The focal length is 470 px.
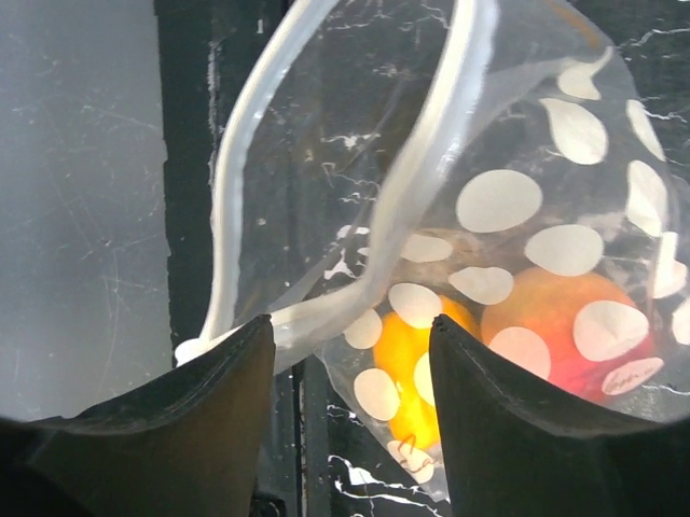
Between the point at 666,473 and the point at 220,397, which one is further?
the point at 220,397

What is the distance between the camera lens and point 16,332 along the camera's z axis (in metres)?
0.495

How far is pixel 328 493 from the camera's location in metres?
0.350

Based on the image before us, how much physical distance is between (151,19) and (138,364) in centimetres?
30.1

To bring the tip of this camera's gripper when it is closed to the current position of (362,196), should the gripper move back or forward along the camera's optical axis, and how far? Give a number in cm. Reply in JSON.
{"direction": "forward", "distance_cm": 18.0}

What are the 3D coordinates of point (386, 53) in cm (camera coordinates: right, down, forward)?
(2.8, -14.0, 31.8)

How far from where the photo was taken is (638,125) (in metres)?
0.258

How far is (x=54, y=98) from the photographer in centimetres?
45.6

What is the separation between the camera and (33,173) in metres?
0.473

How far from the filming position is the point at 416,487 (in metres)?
0.320

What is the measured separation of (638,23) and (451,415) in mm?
262

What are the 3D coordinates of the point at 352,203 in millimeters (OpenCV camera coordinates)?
(5, -39, 333)

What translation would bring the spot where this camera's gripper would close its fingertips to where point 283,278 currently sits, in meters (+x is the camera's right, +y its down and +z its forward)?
(-0.049, -0.005, 0.212)

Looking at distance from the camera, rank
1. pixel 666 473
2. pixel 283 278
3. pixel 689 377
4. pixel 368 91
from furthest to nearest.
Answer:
pixel 283 278 → pixel 368 91 → pixel 689 377 → pixel 666 473

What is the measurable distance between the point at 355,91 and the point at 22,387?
1.511ft

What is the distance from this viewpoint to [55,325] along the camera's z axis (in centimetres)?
46.8

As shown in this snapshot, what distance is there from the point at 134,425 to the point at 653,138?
293mm

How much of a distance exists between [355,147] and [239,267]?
133 mm

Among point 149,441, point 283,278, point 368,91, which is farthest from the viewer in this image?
point 283,278

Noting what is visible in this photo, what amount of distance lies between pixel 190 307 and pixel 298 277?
106 millimetres

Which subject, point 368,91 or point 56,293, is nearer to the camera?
point 368,91

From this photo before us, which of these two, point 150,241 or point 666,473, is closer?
point 666,473

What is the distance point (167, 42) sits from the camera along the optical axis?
39.6cm

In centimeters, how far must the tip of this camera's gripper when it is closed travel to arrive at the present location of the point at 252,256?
23.5

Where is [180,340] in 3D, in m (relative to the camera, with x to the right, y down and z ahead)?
(-0.140, 0.070, 0.401)

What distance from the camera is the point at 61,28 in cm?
44.9

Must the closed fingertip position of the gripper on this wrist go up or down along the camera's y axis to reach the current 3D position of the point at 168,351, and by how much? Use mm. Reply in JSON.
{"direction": "down", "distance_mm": 60}
